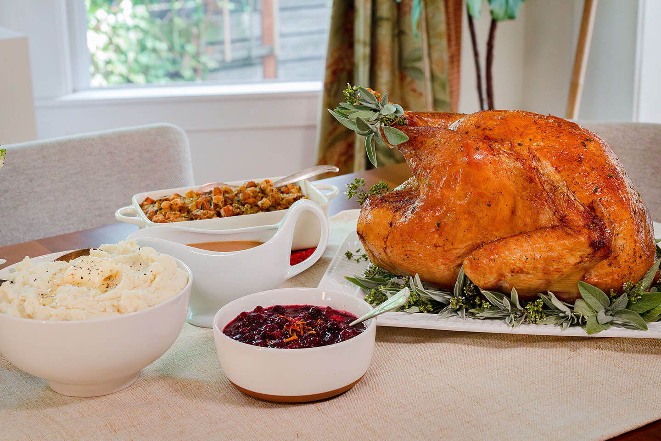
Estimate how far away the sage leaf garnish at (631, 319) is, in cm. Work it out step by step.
Opposite edges: (614, 312), (647, 327)
Physical size ≈ 5.5 cm
Apparent size = sqrt((647 - 614)^2 + (327 - 312)^2) = 36 px
Focal length ≈ 600 px
Depth = focal length * physical size / apparent size = 600 * 5.5 / 36 = 91.7 cm
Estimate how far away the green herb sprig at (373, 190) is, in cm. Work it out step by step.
Opposite edges: (347, 199), (385, 182)
Physical size ≈ 8.0 cm
Apparent size = sqrt((385 - 347)^2 + (199 - 182)^2) = 42 px
Depth = focal length * physical size / apparent size = 600 * 8.0 / 42 = 114.3 cm
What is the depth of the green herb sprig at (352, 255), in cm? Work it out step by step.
Opposite edges: (346, 257), (366, 254)
Physical size ≈ 4.1 cm
Apparent size = sqrt((366 - 346)^2 + (257 - 254)^2) = 20 px
Depth = focal length * physical size / apparent size = 600 * 4.1 / 20 = 123.0 cm
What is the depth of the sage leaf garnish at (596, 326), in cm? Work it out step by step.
Opposite edges: (586, 324), (610, 324)
Physical size ≈ 3.6 cm
Apparent size = 610 - 586 = 24 px
Depth = focal length * physical size / apparent size = 600 * 3.6 / 24 = 90.0 cm
